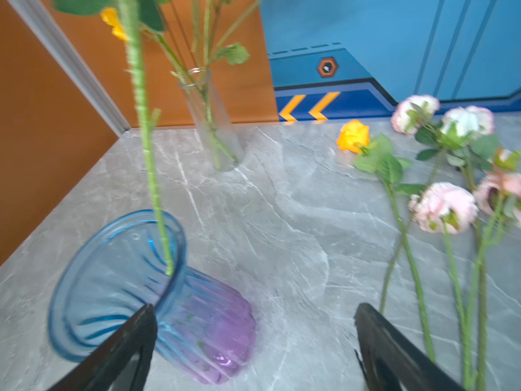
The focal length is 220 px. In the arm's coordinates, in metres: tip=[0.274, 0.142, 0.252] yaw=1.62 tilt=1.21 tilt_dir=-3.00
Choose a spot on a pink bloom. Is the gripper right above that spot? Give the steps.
Pink bloom: pixel (446, 201)
Where the gripper would land: (303, 369)
Offset right in the picture ≈ 0.227 m
Offset up in the picture ≈ 0.164 m
Picture right, in the arm's axes = (cos(yaw), sin(yaw)) = (cos(1.62), sin(1.62)) = (-0.049, 0.999)
Picture up, in the arm's axes = (-sin(yaw), cos(yaw)) = (-0.999, -0.049)
Move = offset right * picture right + offset up * picture up = 0.227 * (-0.049, 0.999) + 0.164 * (-0.999, -0.049) = (-0.175, 0.219) m
Goal = tip + move = (0.274, 0.142) + (-0.175, 0.219) = (0.099, 0.361) m
Distance to move = sqrt((-0.175)^2 + 0.219^2) = 0.280 m
Lined up (within 0.02 m)? 0.280 >= 0.02, so no
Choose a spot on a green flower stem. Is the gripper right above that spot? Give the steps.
Green flower stem: pixel (387, 188)
Where the gripper would land: (303, 369)
Offset right in the picture ≈ 0.186 m
Offset up in the picture ≈ 0.234 m
Picture right, in the arm's axes = (cos(yaw), sin(yaw)) = (cos(1.62), sin(1.62)) = (-0.049, 0.999)
Picture up, in the arm's axes = (-sin(yaw), cos(yaw)) = (-0.999, -0.049)
Move = offset right * picture right + offset up * picture up = 0.186 * (-0.049, 0.999) + 0.234 * (-0.999, -0.049) = (-0.243, 0.174) m
Goal = tip + move = (0.274, 0.142) + (-0.243, 0.174) = (0.031, 0.316) m
Distance to move = sqrt((-0.243)^2 + 0.174^2) = 0.299 m
Lined up (within 0.02 m)? 0.299 >= 0.02, so no
